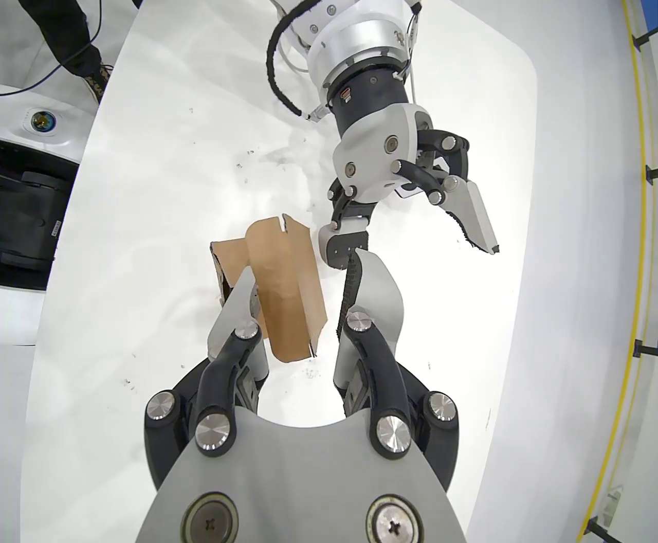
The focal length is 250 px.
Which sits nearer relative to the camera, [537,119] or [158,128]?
[158,128]

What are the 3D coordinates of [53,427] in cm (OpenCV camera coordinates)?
(-25.2, 15.3, 23.0)

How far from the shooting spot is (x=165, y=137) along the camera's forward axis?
0.26m

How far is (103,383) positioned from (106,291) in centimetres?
9.1

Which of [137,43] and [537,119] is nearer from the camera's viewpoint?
[137,43]

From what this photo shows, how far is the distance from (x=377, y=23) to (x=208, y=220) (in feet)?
0.74

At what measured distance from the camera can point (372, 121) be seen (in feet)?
0.56

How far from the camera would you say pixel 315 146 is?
29.8 cm

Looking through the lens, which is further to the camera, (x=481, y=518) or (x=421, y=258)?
(x=481, y=518)

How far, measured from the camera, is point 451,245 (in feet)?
1.13

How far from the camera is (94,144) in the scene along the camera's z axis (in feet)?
0.79

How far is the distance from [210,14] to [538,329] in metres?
1.89

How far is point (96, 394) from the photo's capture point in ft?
0.79

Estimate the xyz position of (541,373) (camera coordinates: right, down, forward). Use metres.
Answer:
(1.339, 0.601, 1.358)

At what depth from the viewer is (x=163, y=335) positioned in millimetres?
256

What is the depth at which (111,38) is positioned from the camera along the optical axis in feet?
2.58

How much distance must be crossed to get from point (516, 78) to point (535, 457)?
203.5 cm
